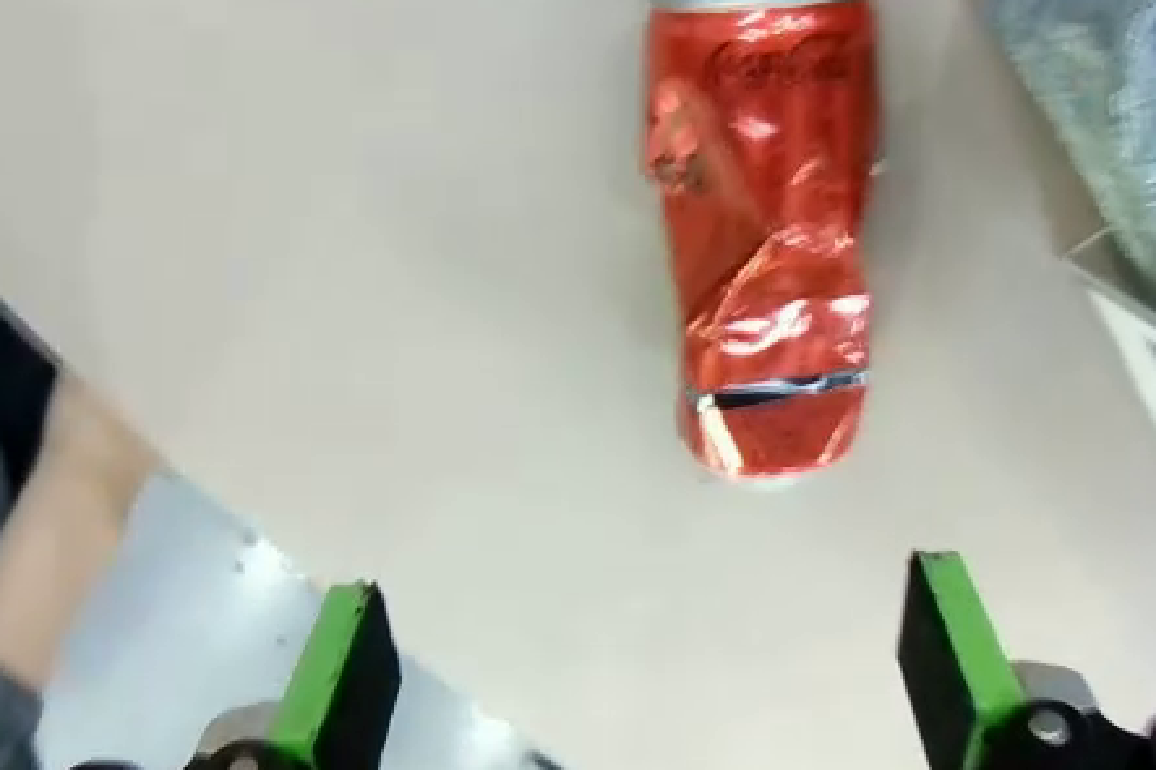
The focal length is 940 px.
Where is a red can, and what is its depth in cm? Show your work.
Pixel: (765, 217)
Edge pixels: (664, 225), (862, 225)
Size in pixels = 862 - 664 = 198 px
Physical size ≈ 4.6 cm
Depth = focal length × physical size / size in pixels = 940 × 4.6 / 198 = 21.8 cm
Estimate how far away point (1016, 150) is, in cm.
22.5
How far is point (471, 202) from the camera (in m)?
0.26
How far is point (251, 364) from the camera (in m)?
0.31
